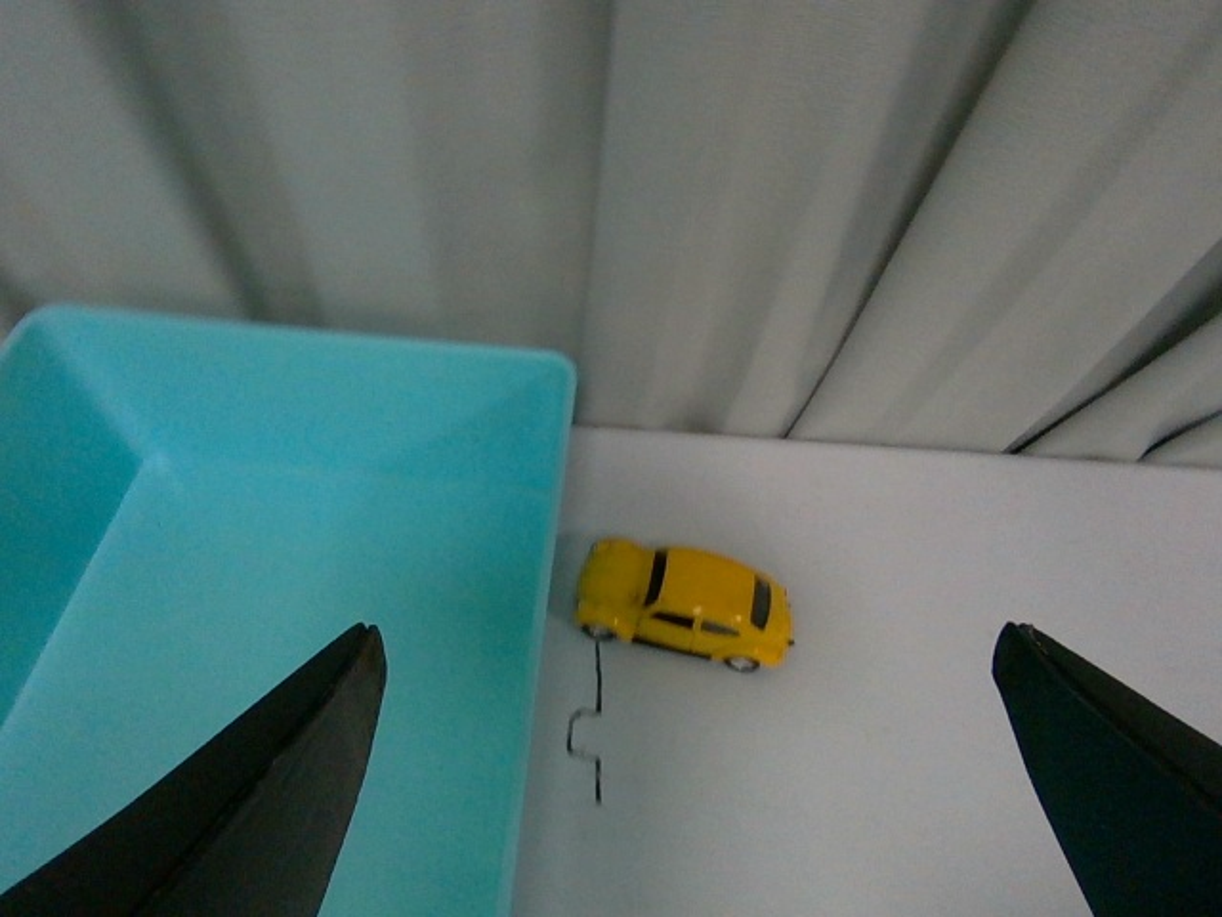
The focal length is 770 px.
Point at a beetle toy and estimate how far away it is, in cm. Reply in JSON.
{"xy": [686, 604], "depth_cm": 34.4}
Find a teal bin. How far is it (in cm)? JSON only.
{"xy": [545, 402], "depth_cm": 35.5}
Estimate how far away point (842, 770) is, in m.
0.349
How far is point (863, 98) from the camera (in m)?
0.259
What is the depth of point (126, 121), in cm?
27.7
